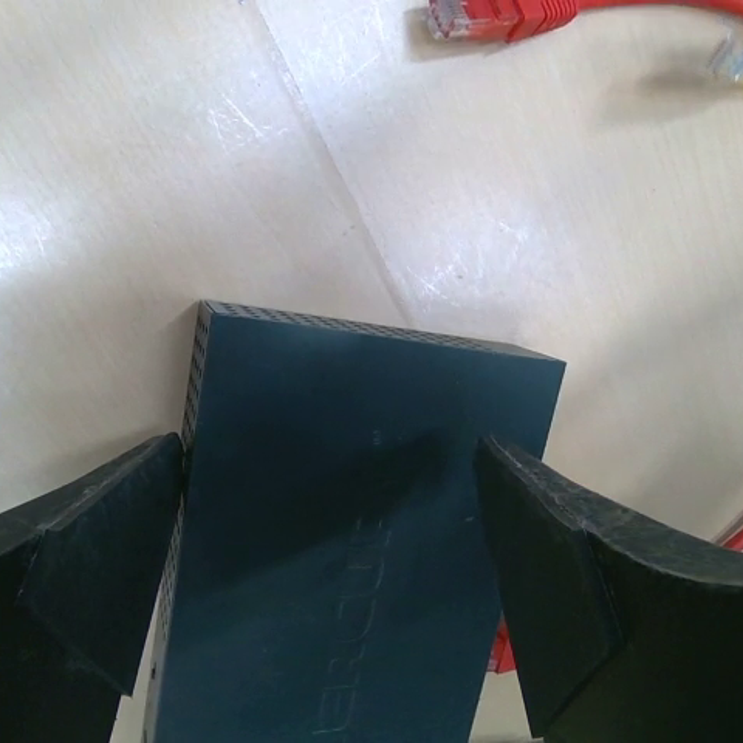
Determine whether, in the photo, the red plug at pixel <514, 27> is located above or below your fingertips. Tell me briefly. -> In the photo, the red plug at pixel <514, 27> is above the fingertips.
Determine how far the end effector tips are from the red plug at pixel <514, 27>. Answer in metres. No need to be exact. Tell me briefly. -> 0.11 metres, roughly.
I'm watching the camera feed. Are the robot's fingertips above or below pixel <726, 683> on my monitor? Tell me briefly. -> In the 2D image, the robot's fingertips are above pixel <726, 683>.
